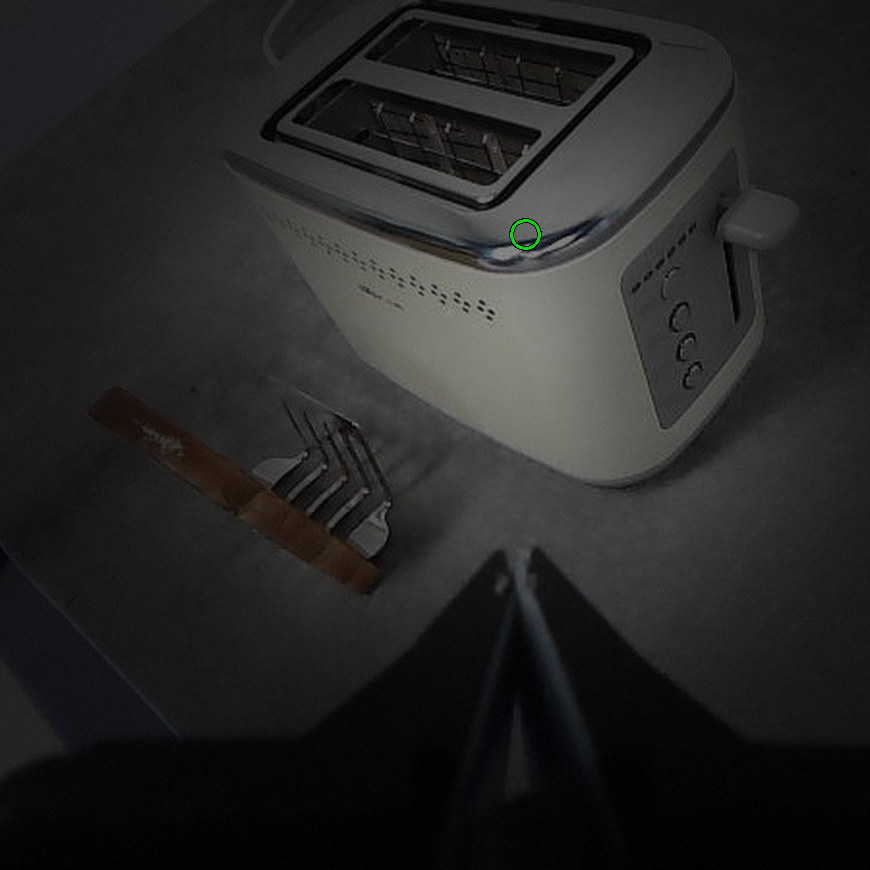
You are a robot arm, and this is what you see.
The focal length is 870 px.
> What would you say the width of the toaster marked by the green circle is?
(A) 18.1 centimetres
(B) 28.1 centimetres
(B) 28.1 centimetres
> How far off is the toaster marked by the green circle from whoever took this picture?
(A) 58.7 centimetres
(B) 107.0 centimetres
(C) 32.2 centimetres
(C) 32.2 centimetres
